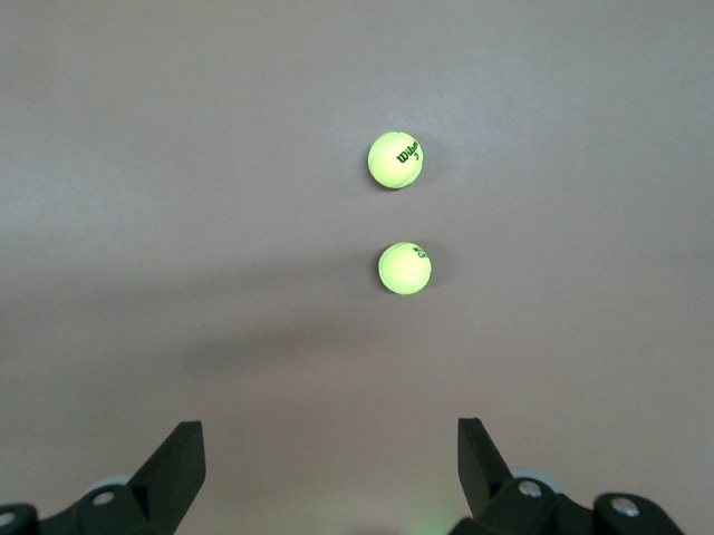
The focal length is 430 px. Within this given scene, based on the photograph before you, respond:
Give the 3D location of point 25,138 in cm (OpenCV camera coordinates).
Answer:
(-44.8, -17.5, 57.2)

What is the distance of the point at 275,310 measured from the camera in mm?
610

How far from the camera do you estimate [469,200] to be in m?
0.579

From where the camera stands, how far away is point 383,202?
58.1 cm

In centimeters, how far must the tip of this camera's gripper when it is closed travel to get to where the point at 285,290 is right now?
45.1

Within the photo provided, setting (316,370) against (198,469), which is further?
(316,370)

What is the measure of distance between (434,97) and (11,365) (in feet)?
2.343

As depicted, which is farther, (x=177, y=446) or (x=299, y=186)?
(x=299, y=186)

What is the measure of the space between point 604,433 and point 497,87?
52.0 centimetres

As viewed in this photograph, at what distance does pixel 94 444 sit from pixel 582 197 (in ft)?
2.615

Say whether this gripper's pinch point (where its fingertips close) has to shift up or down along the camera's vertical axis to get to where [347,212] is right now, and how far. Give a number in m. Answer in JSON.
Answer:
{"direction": "up", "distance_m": 0.137}

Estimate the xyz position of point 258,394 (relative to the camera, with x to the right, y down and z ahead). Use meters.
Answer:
(-0.149, 0.183, 0.633)

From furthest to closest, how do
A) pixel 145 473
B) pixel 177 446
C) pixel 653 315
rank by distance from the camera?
pixel 653 315 > pixel 177 446 > pixel 145 473

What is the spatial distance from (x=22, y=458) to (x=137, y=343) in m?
0.271

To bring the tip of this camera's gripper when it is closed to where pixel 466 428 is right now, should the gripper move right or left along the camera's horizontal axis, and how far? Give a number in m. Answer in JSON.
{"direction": "right", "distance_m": 0.049}

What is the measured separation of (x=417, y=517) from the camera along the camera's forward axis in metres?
0.668

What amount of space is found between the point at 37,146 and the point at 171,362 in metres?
0.344

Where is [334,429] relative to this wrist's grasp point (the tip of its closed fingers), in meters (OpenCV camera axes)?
(-0.027, 0.180, 0.479)

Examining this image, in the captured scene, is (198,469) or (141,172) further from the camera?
(141,172)

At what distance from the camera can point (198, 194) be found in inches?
22.92

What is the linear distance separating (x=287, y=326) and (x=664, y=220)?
21.13 inches

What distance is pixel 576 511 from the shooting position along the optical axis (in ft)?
0.340

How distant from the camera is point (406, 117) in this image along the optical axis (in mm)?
561

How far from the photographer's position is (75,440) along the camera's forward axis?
65.2 centimetres

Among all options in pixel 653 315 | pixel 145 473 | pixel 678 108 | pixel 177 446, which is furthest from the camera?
pixel 653 315

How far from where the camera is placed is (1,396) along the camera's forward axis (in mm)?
640

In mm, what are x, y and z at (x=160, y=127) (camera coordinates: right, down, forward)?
(-264, -188, 567)
